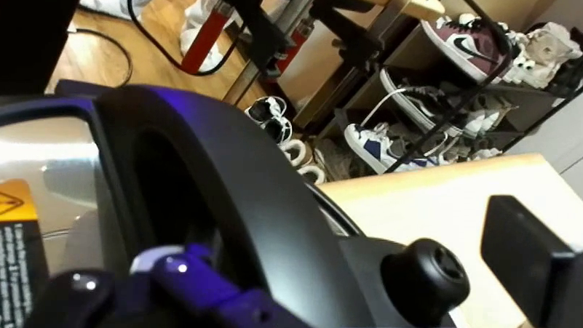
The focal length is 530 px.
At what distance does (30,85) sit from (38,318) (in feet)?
1.559

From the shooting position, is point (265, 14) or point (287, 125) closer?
point (265, 14)

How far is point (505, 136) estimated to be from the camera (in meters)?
2.034

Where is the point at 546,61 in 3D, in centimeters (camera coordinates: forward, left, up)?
(168.6, -77.3, 31.3)

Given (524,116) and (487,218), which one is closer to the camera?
(487,218)

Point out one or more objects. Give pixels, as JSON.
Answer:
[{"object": "lid", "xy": [99, 209]}]

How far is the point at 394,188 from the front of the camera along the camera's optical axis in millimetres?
407

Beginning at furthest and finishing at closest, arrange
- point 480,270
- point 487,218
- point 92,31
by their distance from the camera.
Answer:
point 92,31
point 480,270
point 487,218

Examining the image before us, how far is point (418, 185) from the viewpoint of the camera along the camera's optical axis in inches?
17.03

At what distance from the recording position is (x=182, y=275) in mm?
112

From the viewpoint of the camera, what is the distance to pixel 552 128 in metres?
2.053

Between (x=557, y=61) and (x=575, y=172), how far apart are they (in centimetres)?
52.2

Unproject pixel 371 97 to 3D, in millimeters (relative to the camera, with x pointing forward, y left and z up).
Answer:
(1697, -248, 208)

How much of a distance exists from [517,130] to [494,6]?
0.547 m

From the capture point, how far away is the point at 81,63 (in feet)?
4.803

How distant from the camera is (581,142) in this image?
1.993m

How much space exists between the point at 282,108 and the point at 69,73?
67.2 centimetres

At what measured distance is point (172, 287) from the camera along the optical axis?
109 millimetres
